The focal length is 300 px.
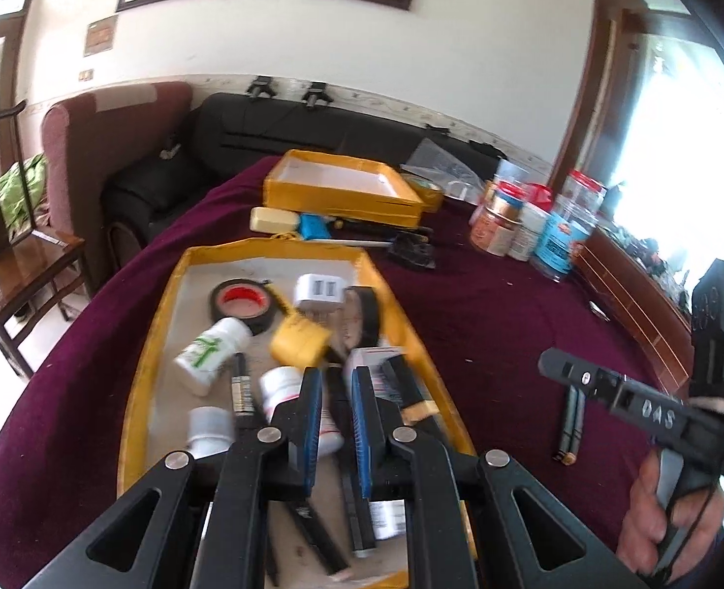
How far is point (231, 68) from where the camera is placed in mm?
1249

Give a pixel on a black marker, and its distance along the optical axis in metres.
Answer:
[240, 393], 0.171 metres

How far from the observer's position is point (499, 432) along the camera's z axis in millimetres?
229

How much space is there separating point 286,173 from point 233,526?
1.977ft

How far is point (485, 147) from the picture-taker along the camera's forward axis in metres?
1.541

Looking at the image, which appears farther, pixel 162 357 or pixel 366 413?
pixel 162 357

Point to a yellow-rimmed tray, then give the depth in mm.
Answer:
[146, 368], 152 mm

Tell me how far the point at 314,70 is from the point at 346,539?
1.826 meters

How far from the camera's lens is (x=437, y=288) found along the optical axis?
0.385m

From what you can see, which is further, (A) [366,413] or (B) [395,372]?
(B) [395,372]

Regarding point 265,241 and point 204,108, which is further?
point 204,108

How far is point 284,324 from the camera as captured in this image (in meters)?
0.209

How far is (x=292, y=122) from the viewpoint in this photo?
4.289ft

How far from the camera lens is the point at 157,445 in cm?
13.5

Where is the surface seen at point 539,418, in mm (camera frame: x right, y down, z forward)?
(182, 123, 252)

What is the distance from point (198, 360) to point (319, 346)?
83mm

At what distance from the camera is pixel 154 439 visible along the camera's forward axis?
5.39 inches

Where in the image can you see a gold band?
(419, 412)

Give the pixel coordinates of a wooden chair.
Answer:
(6, 220)

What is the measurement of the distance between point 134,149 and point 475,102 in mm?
1821

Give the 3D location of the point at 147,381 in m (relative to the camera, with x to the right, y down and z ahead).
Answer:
(-0.132, 0.055, 0.150)
